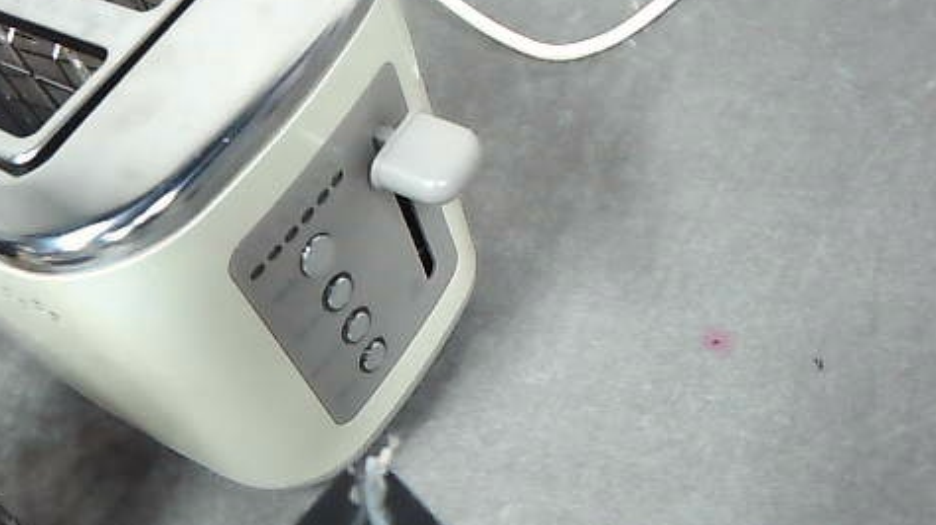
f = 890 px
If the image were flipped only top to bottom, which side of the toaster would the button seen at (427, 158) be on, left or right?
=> Right
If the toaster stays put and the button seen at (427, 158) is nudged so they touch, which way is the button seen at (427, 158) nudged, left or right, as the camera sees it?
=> Left
